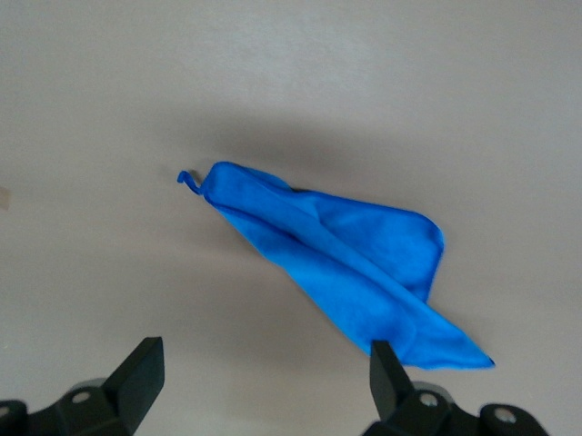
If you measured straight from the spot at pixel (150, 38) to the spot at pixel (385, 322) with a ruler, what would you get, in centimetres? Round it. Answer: Close to 36 centimetres.
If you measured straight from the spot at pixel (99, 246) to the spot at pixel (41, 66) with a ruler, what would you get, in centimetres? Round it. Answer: Close to 18 centimetres.
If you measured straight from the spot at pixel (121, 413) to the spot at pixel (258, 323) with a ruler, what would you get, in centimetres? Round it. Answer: Close to 29 centimetres.
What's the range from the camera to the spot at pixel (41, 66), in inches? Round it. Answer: The depth is 12 inches.
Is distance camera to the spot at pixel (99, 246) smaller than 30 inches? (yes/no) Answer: Yes
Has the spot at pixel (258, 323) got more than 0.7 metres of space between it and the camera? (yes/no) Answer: No
